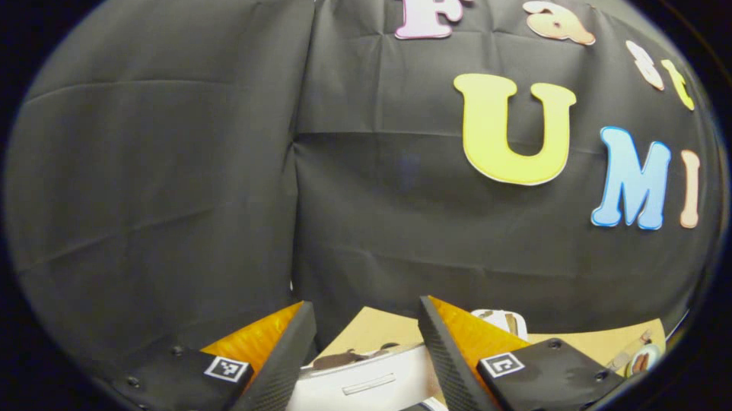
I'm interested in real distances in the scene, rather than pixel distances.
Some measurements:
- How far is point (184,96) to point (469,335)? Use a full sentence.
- Measured in 3D, the distance from point (184,96) to point (469,335) is 0.705 meters.
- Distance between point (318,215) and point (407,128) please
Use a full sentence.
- The segment joining point (318,215) and point (407,128) has a length of 0.429 meters.
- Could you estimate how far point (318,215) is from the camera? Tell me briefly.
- By my estimate, point (318,215) is 0.806 meters from the camera.
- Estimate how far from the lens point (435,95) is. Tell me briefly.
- The z-distance from the camera to point (435,95) is 0.618 meters.
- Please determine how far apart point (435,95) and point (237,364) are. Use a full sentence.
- The real-world distance between point (435,95) and point (237,364) is approximately 0.746 meters.
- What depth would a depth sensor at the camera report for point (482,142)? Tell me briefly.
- The distance between the lens and point (482,142) is 0.595 meters.
